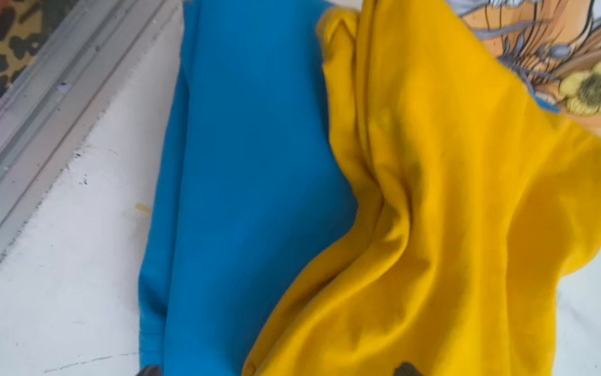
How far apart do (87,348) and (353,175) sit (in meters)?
0.155

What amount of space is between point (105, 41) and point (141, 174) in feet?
0.345

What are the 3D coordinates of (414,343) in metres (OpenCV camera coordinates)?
(0.049, 0.063, 0.136)

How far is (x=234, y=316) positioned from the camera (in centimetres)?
13.7

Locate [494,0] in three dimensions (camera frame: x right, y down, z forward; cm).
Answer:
(16.7, -15.1, 29.2)

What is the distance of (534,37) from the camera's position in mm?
303

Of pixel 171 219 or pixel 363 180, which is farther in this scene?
pixel 363 180

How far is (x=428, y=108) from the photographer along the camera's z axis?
0.137 m

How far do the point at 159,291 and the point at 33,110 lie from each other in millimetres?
141

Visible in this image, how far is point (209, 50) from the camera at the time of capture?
142mm

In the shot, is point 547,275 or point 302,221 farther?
point 547,275

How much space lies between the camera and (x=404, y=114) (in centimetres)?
13.4

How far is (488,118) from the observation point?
18.1 centimetres

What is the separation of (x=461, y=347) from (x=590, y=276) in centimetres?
33.0

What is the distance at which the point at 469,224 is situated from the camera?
141 mm

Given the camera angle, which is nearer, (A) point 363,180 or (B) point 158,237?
(B) point 158,237

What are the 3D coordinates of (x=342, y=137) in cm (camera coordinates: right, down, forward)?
(2.0, -2.3, 15.7)

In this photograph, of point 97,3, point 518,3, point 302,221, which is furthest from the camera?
point 518,3

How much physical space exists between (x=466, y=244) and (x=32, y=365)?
20.3cm

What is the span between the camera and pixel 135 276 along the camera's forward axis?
0.155 meters

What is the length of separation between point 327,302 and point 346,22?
11.3 cm

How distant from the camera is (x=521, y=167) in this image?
0.188 metres

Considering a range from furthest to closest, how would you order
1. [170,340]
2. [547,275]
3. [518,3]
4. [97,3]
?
[518,3]
[97,3]
[547,275]
[170,340]
